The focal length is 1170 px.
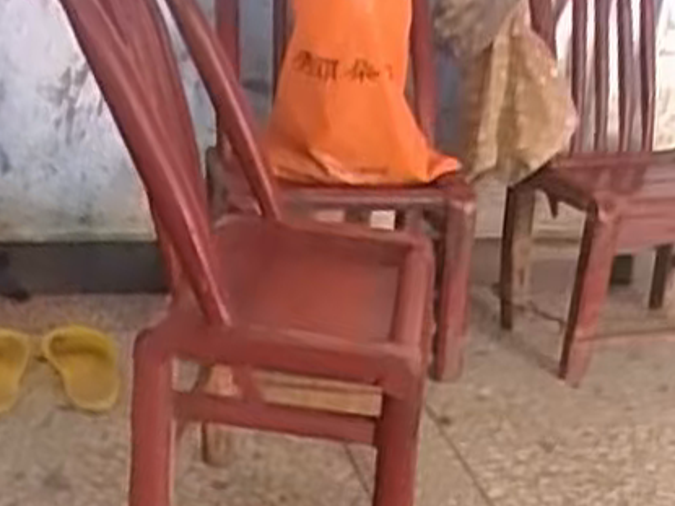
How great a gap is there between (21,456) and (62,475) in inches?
2.60

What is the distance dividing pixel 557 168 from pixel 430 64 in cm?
27.4

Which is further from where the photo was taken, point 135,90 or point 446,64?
point 446,64

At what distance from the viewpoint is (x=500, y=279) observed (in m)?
1.987

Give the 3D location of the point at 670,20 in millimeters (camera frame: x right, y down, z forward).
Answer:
(574, -399, 2052)

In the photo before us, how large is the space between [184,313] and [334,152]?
2.373ft

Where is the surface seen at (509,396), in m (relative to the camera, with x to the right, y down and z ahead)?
(0.258, 0.215, 1.742)

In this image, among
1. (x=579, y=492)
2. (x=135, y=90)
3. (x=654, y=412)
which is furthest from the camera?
(x=654, y=412)

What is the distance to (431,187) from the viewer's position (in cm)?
169.5

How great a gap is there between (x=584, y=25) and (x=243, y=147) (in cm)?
107.3

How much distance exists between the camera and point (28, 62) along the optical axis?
177.0 cm

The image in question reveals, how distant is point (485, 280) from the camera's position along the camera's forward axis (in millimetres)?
1996

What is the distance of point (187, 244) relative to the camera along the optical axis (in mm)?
1056

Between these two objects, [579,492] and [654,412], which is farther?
[654,412]

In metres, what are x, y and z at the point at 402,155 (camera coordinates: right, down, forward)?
(0.094, -0.140, 1.702)

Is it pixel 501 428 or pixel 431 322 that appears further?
pixel 431 322

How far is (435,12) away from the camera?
1.906 metres

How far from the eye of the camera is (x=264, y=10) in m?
1.764

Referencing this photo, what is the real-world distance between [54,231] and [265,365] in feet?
3.097

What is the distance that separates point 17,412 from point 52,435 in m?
0.091

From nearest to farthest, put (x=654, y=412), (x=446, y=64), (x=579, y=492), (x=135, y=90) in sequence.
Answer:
(x=135, y=90)
(x=579, y=492)
(x=654, y=412)
(x=446, y=64)

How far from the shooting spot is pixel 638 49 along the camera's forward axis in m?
2.138

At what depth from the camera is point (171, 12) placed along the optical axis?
4.168 ft
